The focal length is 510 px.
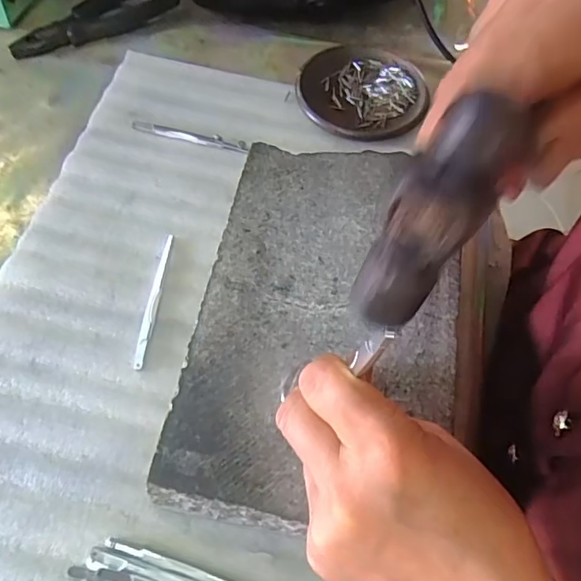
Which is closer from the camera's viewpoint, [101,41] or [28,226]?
[28,226]

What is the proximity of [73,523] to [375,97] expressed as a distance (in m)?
0.39

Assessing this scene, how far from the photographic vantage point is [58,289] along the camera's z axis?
363 mm

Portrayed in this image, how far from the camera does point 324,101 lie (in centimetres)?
44.2

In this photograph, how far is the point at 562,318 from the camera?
26.2 cm

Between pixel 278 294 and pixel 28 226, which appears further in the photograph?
pixel 28 226

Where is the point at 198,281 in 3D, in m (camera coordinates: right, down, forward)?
(-0.066, -0.007, 0.370)

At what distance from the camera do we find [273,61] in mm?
479

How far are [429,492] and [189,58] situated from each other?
0.43 meters

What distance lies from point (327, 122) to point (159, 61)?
17.2 cm

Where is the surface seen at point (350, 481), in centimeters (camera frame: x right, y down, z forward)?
(2.0, 6.5, 17.6)

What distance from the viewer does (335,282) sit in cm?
31.0

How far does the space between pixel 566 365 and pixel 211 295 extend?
194 mm

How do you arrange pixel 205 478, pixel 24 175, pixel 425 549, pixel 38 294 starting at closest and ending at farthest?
pixel 425 549 → pixel 205 478 → pixel 38 294 → pixel 24 175

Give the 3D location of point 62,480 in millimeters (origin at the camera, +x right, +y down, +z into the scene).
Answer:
(-134, 111, 309)

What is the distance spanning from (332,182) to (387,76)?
176 millimetres

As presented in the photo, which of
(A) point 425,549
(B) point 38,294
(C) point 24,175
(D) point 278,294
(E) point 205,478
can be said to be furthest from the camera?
(C) point 24,175

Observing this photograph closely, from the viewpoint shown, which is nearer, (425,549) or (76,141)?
(425,549)

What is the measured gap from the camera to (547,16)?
0.442 ft

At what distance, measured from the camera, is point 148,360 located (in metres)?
0.34

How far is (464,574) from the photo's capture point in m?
0.18

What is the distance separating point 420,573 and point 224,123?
37.1cm

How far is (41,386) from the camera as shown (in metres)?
0.33
